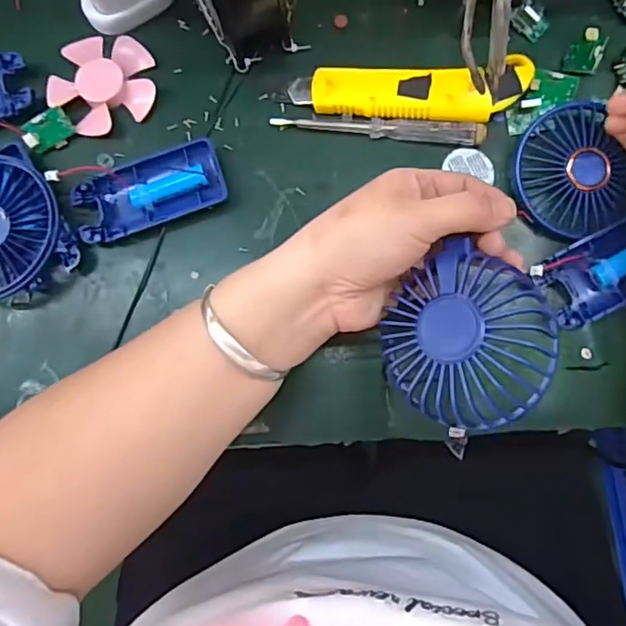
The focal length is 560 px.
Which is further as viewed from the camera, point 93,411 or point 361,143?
point 361,143

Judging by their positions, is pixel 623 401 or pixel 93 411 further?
pixel 623 401

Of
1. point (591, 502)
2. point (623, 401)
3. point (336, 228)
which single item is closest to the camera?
point (336, 228)

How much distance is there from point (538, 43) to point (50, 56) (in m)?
0.335

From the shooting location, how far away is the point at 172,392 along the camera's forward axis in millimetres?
292

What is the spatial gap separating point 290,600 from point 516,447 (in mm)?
349

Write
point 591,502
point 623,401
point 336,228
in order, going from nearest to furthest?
point 336,228
point 623,401
point 591,502

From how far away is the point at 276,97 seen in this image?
36.3 cm

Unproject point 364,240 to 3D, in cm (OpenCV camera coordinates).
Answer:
(2.6, -3.9, 27.1)

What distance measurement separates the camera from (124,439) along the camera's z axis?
298 millimetres

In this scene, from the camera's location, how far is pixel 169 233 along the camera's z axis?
36.0cm

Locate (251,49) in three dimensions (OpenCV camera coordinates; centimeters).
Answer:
(-4.2, -18.3, 35.8)

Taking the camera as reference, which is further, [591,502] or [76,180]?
[591,502]

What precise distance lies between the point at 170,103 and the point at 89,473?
0.230 metres

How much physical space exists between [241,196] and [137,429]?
0.155 meters

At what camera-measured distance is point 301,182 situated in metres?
0.360

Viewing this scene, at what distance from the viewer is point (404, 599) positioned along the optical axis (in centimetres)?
27.2

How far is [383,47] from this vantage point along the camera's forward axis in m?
0.352

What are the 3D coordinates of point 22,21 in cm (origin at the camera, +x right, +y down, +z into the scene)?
(-20.3, -20.8, 37.2)

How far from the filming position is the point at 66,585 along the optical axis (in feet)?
1.013

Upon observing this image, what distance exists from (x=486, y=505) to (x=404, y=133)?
375 mm

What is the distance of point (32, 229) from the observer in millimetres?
353

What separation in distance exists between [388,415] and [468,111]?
197 millimetres
